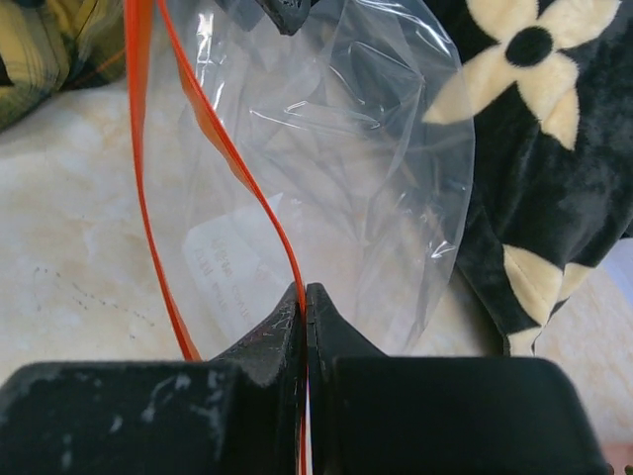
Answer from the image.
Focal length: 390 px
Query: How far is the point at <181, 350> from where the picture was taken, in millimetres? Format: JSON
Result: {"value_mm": 227}
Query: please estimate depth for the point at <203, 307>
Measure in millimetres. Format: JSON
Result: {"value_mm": 243}
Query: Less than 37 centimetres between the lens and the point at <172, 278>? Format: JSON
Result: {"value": true}
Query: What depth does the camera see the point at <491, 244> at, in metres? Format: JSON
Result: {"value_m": 0.312}
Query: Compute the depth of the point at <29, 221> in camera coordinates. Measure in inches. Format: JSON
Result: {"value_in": 8.4}
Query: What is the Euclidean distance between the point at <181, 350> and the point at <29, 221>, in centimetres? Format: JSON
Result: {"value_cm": 11.1}
